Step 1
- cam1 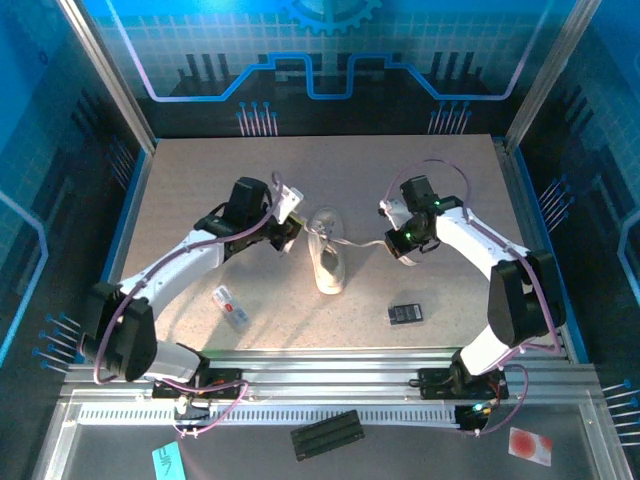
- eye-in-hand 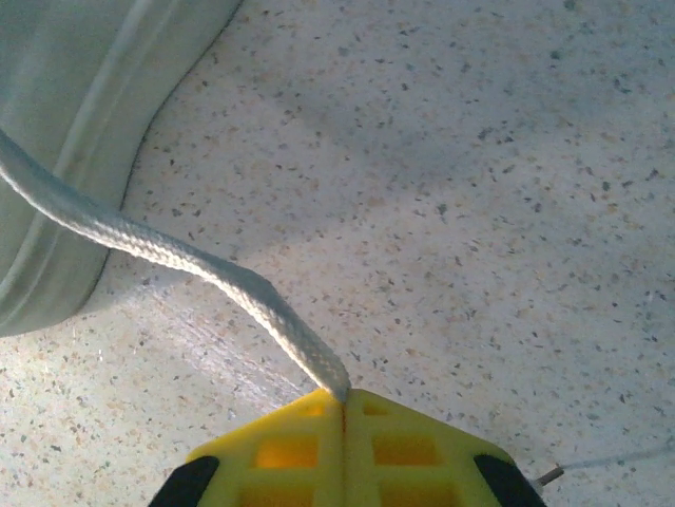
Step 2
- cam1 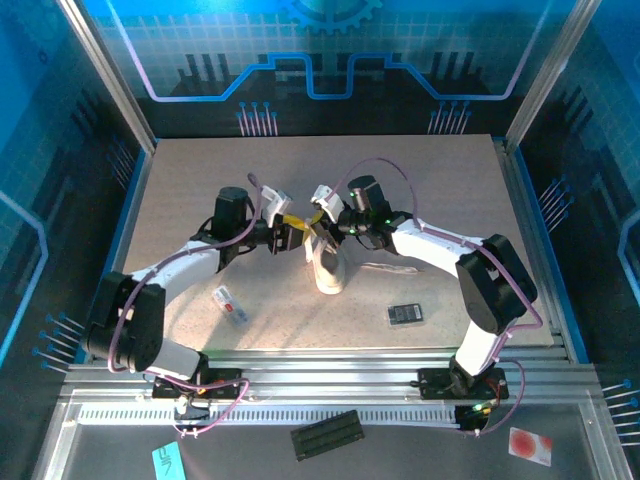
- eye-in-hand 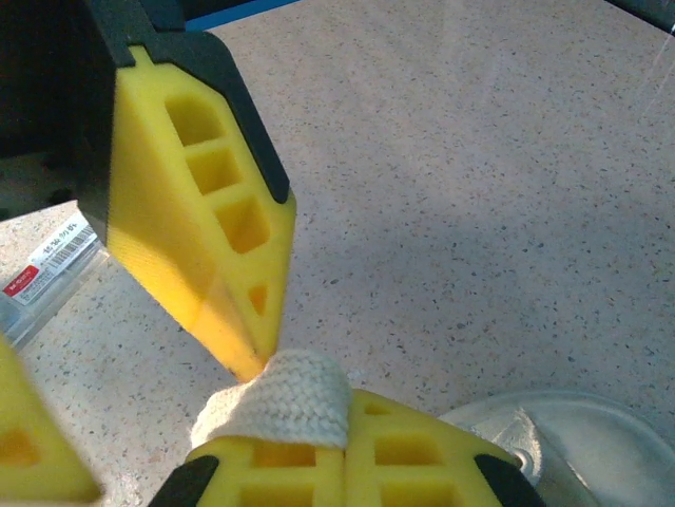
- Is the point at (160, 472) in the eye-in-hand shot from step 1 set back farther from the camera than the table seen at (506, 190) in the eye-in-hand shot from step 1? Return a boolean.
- True
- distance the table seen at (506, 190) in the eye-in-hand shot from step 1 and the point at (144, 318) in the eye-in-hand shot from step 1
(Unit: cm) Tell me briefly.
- About 16.1 centimetres, straight-line.
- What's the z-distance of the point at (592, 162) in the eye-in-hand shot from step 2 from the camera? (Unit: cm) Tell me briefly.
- The camera is 31.6 centimetres from the point at (592, 162) in the eye-in-hand shot from step 2.
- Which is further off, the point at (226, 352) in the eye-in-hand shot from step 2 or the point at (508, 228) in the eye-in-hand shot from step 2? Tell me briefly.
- The farther one is the point at (508, 228) in the eye-in-hand shot from step 2.
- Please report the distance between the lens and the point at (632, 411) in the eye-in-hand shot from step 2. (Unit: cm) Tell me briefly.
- It's about 21.6 centimetres away.
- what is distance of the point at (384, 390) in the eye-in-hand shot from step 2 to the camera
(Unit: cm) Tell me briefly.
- Maybe 23.5 centimetres.
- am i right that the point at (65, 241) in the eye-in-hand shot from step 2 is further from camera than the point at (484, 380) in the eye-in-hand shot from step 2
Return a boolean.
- True
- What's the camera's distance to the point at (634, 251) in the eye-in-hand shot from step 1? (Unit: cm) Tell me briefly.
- 15.0 centimetres or so.
